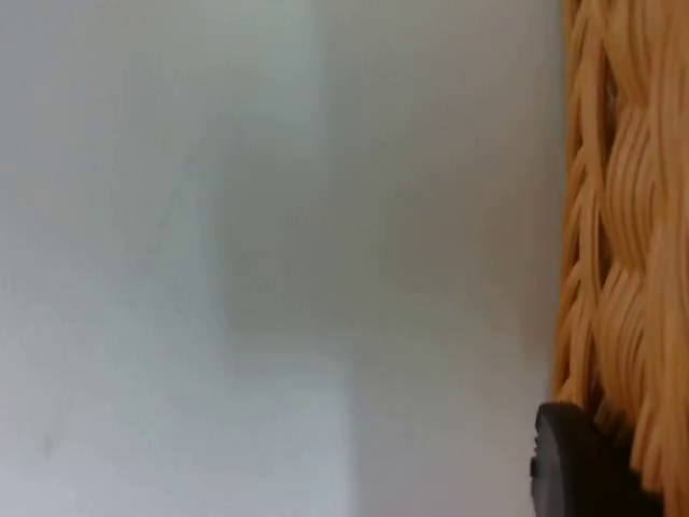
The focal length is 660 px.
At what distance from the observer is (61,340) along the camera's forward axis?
0.138 metres

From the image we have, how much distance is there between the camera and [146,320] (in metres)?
0.140

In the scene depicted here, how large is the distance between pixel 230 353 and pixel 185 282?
1.9 centimetres

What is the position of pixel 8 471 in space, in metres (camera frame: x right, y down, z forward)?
(-0.072, 0.043, 0.142)

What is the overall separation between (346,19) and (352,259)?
0.050 meters

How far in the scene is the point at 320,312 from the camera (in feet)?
0.490

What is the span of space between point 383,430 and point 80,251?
79mm

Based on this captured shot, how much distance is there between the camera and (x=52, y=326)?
0.448ft

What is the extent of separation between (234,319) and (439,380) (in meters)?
0.051

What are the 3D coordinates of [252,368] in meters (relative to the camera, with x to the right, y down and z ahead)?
(-0.022, 0.022, 0.148)

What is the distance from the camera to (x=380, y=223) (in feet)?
0.485

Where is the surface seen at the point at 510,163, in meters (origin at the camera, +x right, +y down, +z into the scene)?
(0.037, -0.024, 0.151)

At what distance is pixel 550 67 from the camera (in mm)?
148

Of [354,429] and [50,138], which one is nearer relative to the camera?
[50,138]

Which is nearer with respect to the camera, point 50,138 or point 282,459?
point 50,138

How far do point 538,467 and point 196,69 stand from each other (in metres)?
0.100

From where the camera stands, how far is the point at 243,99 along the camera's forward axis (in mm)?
136

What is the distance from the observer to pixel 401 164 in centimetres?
14.6

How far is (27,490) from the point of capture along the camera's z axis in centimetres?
14.3

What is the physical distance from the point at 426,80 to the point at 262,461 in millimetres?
93
